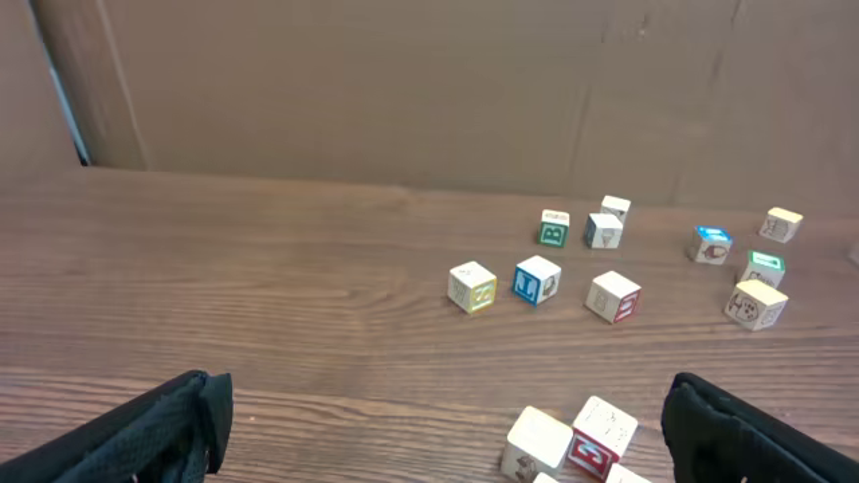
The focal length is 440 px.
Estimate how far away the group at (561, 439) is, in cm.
25.2
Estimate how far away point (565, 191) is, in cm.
61.7
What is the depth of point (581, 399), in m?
0.308
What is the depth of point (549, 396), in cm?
30.7
